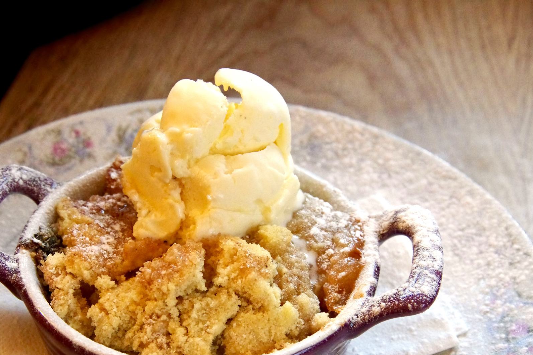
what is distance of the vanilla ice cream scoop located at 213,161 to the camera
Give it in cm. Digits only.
30.7
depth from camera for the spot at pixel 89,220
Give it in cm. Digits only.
32.1
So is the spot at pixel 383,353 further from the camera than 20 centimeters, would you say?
yes
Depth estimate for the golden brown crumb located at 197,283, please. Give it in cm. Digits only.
29.8
